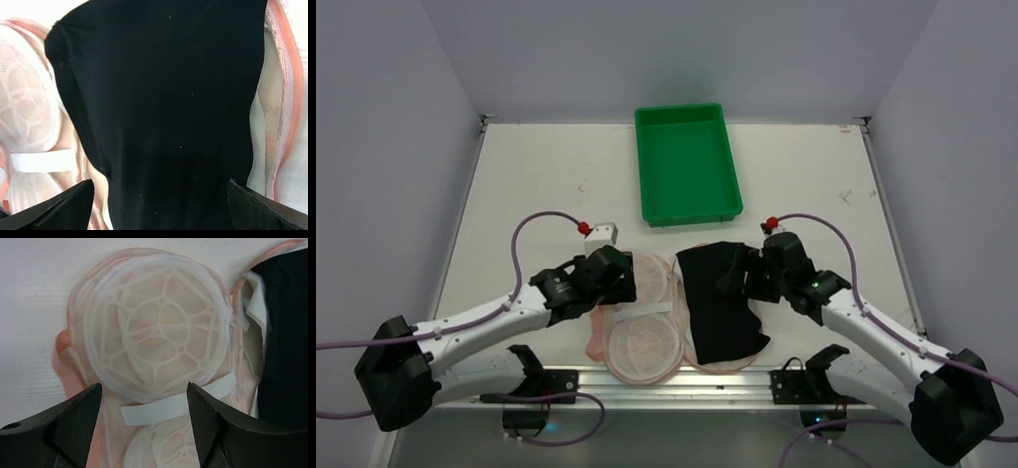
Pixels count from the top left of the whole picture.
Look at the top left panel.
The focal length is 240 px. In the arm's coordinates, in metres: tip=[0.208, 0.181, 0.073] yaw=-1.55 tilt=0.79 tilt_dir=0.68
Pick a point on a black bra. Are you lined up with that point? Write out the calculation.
Black bra: at (162, 106)
Where the gripper would land if it went straight down: (182, 161)
Offset right in the picture ≈ -0.012 m
Offset up in the picture ≈ 0.039 m
Picture right, in the arm's axes = (cos(yaw), sin(yaw)) = (cos(-1.55), sin(-1.55)) = (0.021, -1.000)
Picture up, in the arm's axes = (-sin(yaw), cos(yaw)) = (1.000, 0.021)
Move = offset right × picture right + offset up × picture up = -0.012 × (0.021, -1.000) + 0.039 × (1.000, 0.021) = (0.039, 0.013) m
Goal = tip + move = (0.208, 0.181) + (0.039, 0.013) = (0.247, 0.194) m
Length of the move = √(0.039² + 0.013²) = 0.041 m
Lined up (within 0.02 m)? 0.041 ≥ 0.02, so no
